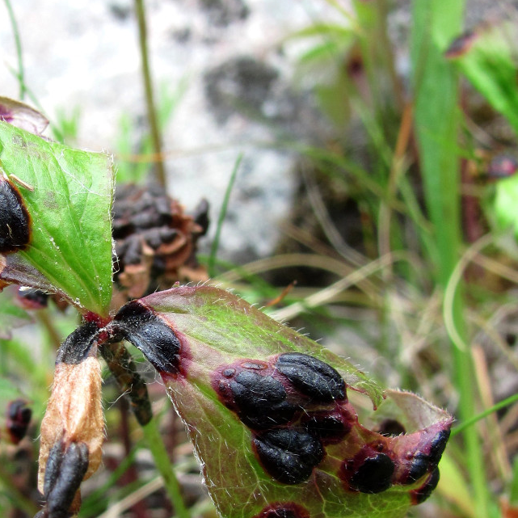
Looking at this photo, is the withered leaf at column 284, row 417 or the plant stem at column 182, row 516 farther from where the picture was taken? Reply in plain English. As for the withered leaf at column 284, row 417 and the plant stem at column 182, row 516, the farther away is the plant stem.
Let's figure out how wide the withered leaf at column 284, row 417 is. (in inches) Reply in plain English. The width across the withered leaf at column 284, row 417 works out to 0.6 in.
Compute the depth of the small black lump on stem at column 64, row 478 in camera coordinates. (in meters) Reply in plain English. Along the camera's viewing axis, the small black lump on stem at column 64, row 478 is 0.075 m out.
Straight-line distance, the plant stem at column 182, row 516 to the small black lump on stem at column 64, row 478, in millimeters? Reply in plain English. The Euclidean distance from the plant stem at column 182, row 516 to the small black lump on stem at column 64, row 478 measures 29 mm.
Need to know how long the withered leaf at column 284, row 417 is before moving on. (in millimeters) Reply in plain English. Lengthwise, the withered leaf at column 284, row 417 comes in at around 30 mm.
